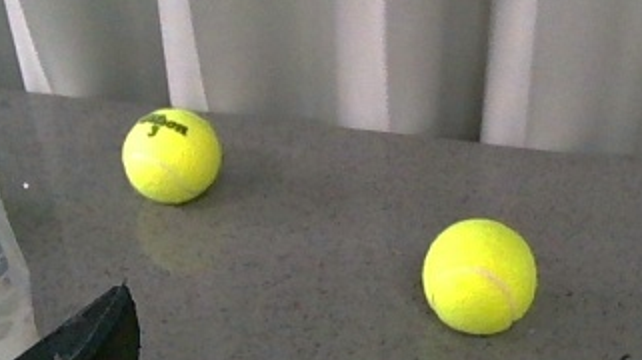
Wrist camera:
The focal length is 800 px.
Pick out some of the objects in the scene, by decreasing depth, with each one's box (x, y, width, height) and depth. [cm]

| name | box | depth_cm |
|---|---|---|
| yellow tennis ball | [122, 108, 100, 96] | 55.1 |
| yellow tennis ball | [422, 218, 114, 118] | 45.0 |

